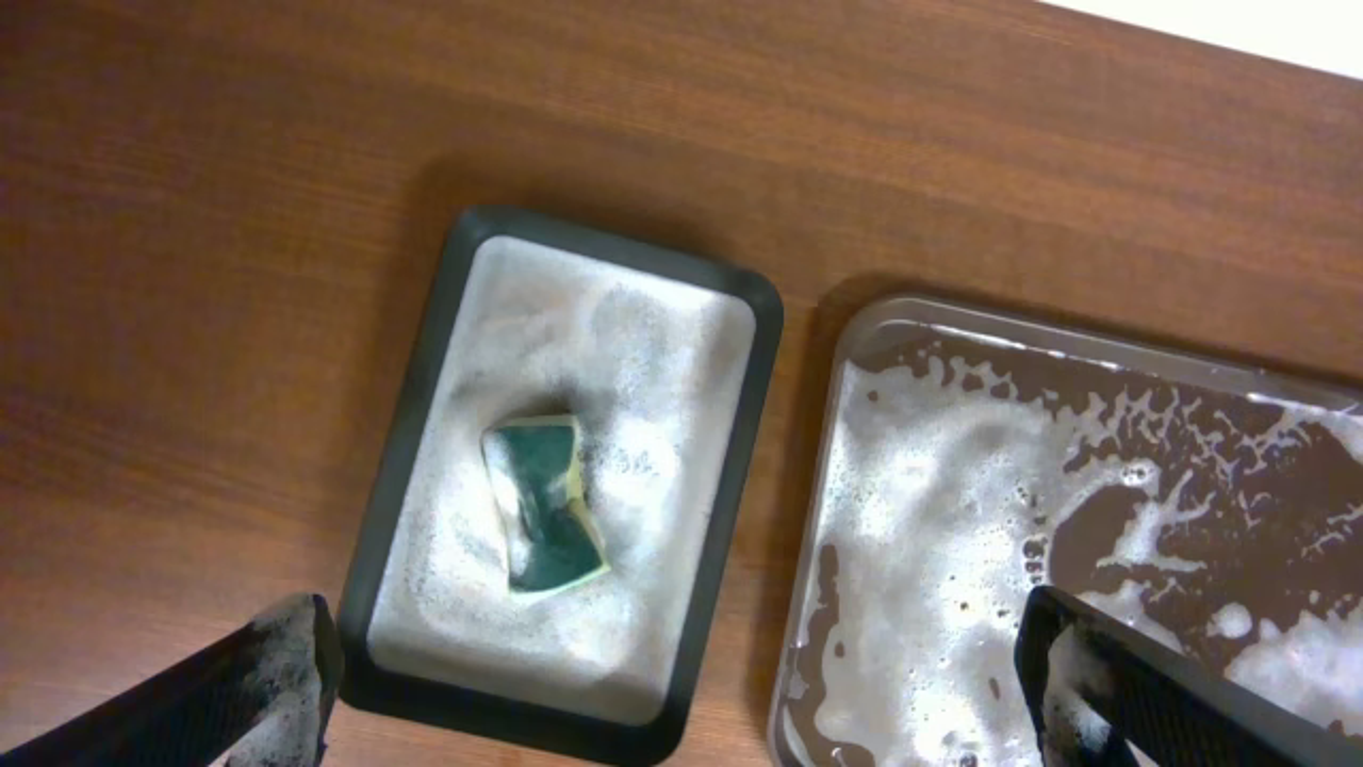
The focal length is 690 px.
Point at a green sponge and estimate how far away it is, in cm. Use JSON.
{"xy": [533, 446], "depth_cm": 36.7}
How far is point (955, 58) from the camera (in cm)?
44.8
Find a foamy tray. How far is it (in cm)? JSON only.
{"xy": [618, 331], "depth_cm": 41.0}
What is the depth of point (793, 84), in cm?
43.7
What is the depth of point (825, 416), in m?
0.413
